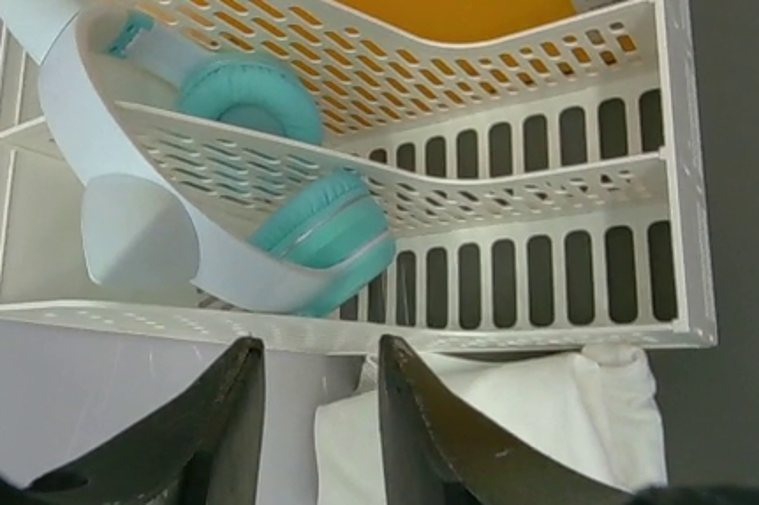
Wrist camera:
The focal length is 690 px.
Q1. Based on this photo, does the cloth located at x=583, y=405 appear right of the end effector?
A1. yes

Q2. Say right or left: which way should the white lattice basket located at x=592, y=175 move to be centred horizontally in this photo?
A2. left

